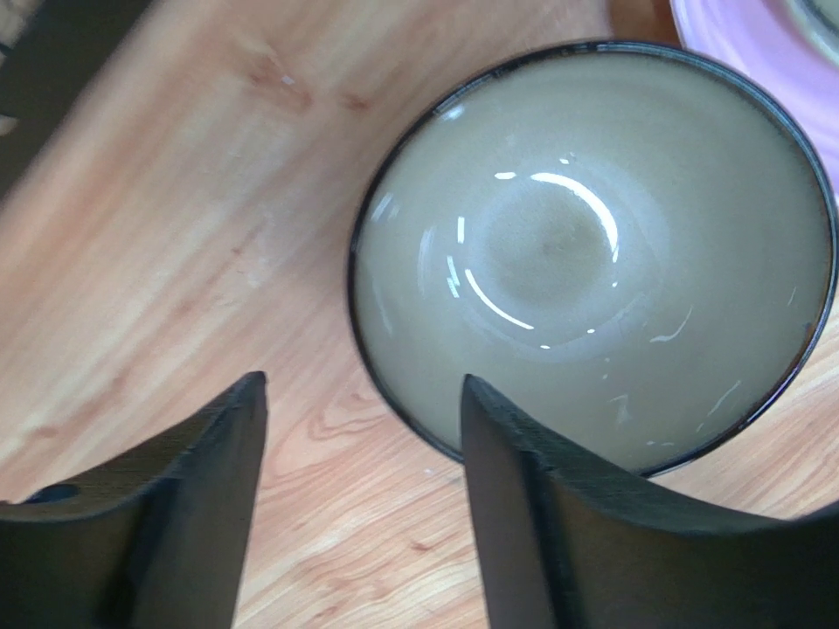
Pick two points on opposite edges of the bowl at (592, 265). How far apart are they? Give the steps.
Physical size ≈ 12.6 cm
Edges: (352, 235), (837, 273)
Size in pixels = √((837 − 352)² + (273 − 235)²) = 486 px
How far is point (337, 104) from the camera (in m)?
0.209
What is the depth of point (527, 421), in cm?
10.9
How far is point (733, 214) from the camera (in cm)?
15.5
